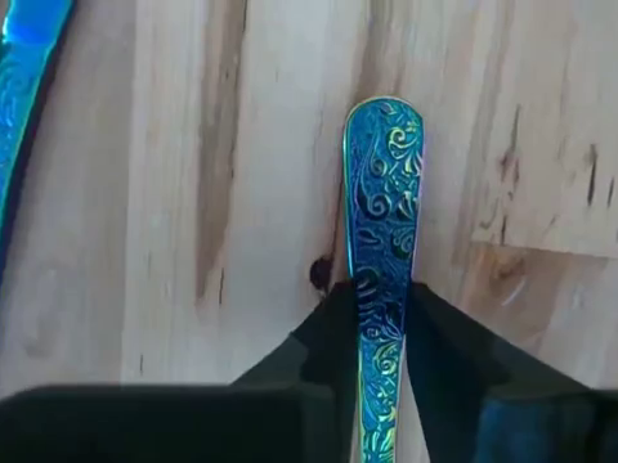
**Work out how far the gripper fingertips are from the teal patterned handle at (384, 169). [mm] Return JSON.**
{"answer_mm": 35}

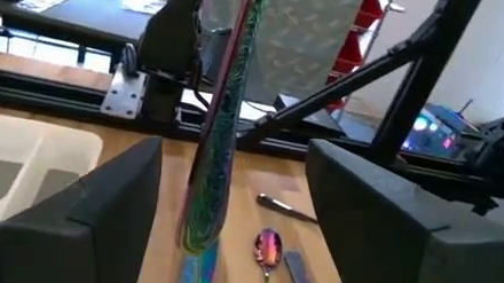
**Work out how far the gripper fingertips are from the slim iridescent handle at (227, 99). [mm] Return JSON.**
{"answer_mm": 24}

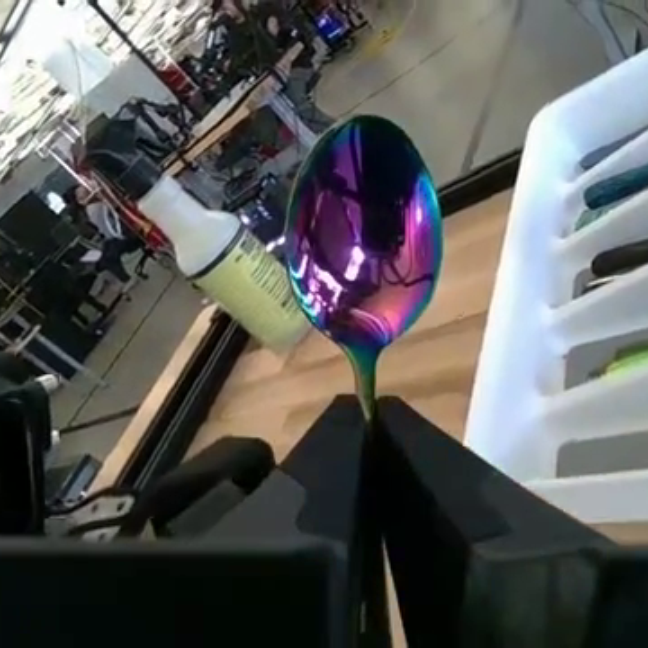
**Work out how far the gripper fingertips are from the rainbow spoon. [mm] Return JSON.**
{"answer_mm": 34}

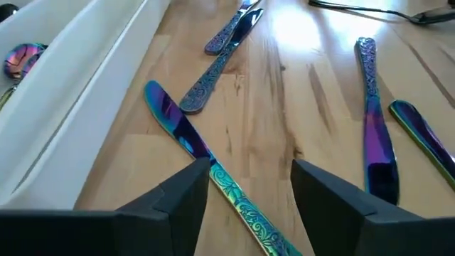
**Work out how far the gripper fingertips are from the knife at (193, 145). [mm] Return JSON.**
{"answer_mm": 64}

